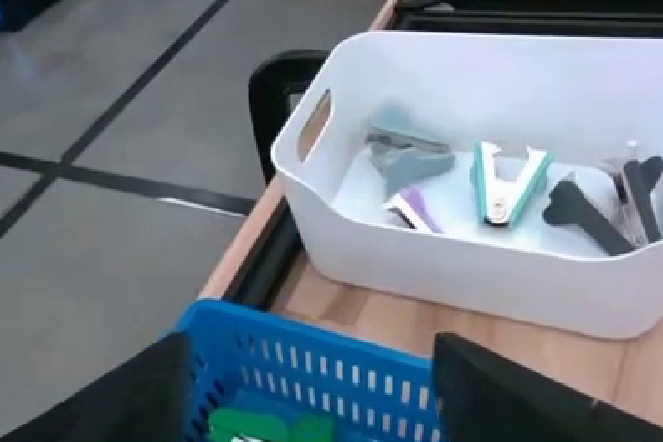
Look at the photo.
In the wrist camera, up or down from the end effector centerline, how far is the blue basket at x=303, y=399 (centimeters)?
down by 8.9

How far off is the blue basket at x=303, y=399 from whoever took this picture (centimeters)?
24.9

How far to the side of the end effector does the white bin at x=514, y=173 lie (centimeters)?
right by 13.5

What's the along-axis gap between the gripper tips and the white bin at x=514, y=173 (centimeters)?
22.0

